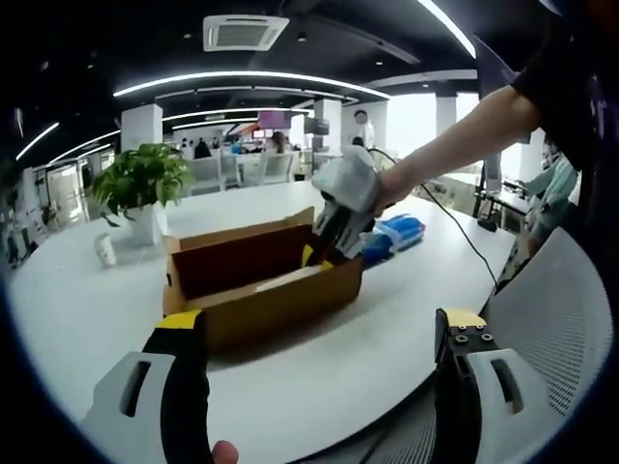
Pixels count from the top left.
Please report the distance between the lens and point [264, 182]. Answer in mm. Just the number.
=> 2411
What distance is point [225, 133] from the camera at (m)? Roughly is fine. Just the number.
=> 5.96
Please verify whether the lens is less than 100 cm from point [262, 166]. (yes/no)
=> No.
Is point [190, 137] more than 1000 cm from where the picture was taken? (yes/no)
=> No.
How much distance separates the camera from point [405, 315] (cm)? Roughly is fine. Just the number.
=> 29
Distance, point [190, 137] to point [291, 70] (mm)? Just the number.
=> 4168
